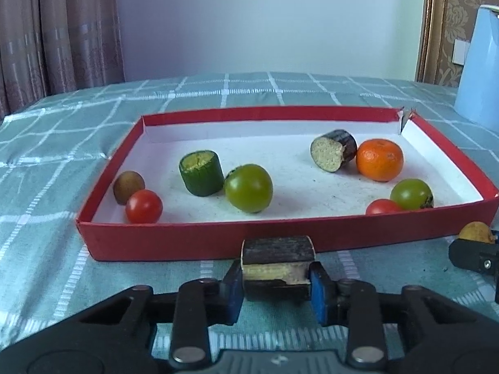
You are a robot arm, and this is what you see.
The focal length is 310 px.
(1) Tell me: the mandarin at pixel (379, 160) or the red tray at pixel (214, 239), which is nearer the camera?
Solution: The red tray
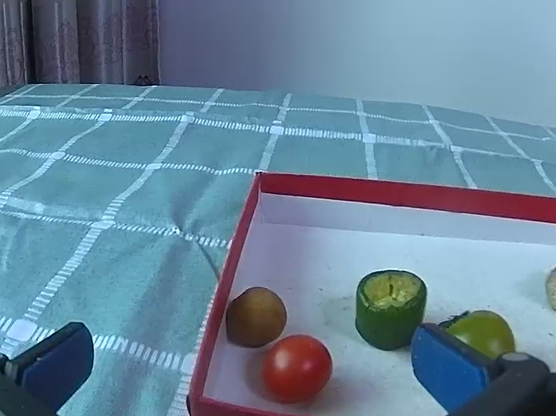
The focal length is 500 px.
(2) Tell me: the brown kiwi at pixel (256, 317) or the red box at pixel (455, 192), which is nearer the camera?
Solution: The brown kiwi
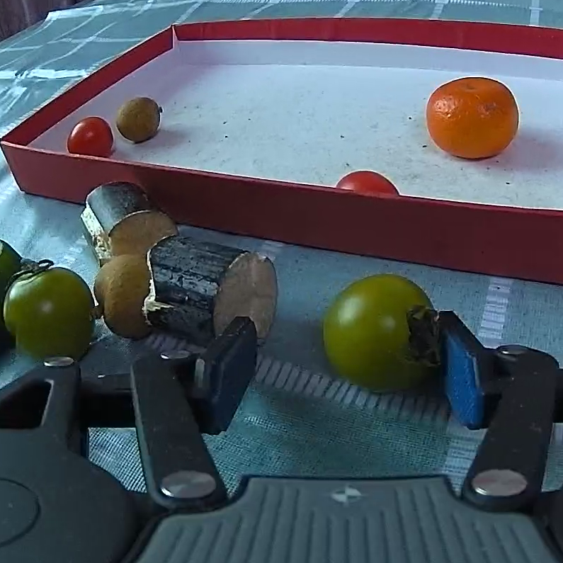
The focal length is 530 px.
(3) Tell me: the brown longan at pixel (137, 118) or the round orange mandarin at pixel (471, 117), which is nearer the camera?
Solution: The round orange mandarin
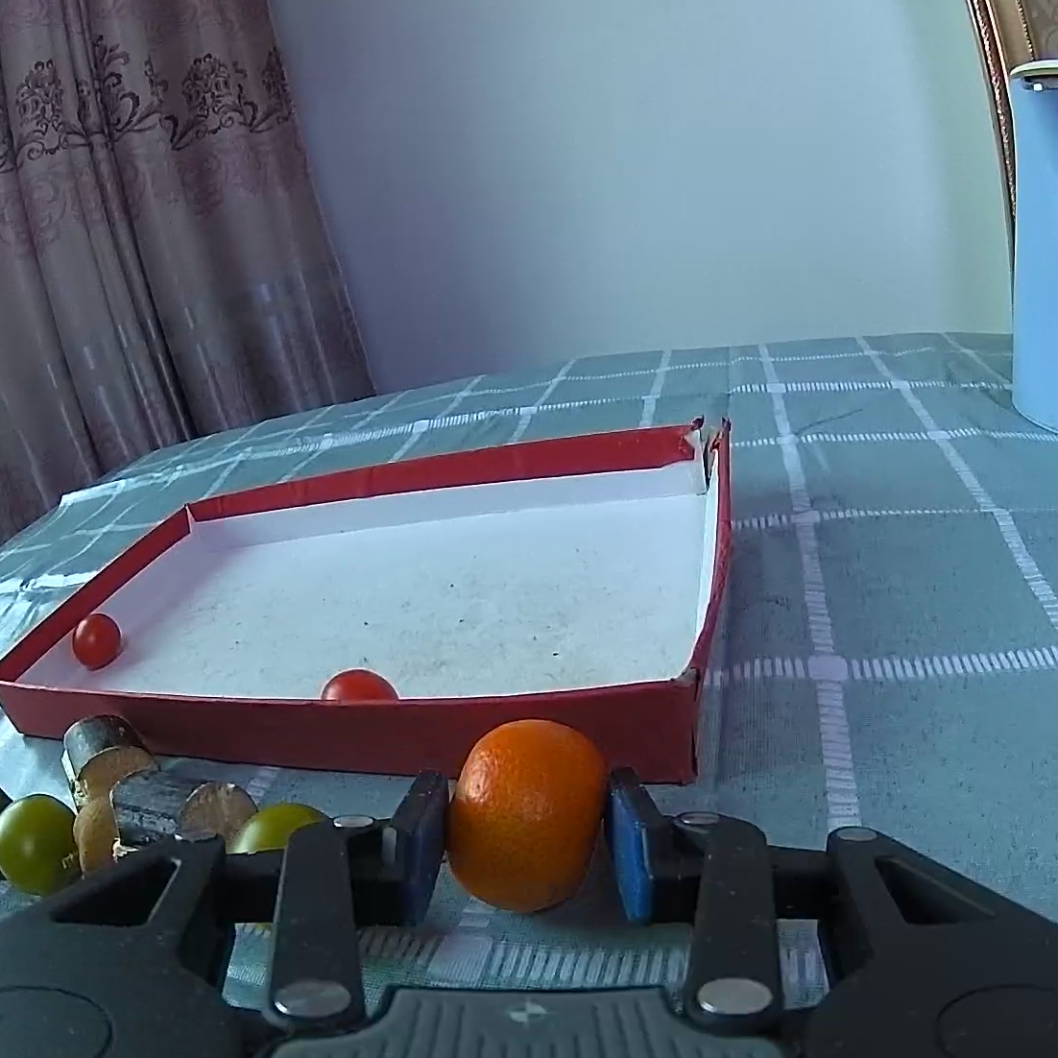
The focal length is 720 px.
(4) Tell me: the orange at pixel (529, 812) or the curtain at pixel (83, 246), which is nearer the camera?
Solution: The orange
